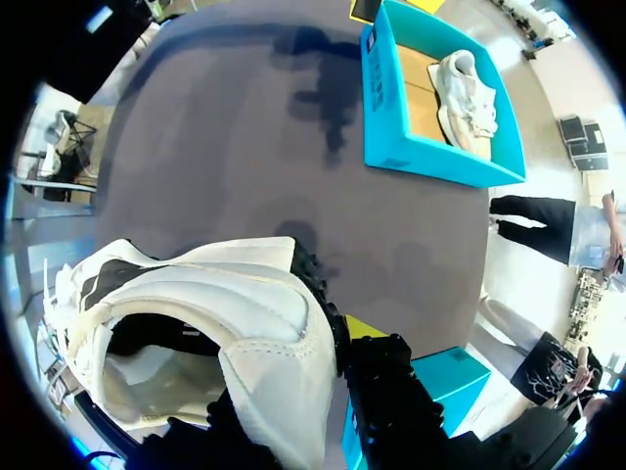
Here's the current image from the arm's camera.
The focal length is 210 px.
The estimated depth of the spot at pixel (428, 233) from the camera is thirty-six centimetres.
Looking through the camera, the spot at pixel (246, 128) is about thirty centimetres away.
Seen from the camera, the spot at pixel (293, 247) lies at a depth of twelve centimetres.
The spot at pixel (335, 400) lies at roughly thirty-seven centimetres from the camera.
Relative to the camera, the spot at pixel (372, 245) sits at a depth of thirty-five centimetres.
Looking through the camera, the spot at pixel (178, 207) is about twenty-nine centimetres away.
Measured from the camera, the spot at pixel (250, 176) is thirty-one centimetres away.
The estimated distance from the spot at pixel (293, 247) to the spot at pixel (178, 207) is thirty-one centimetres.
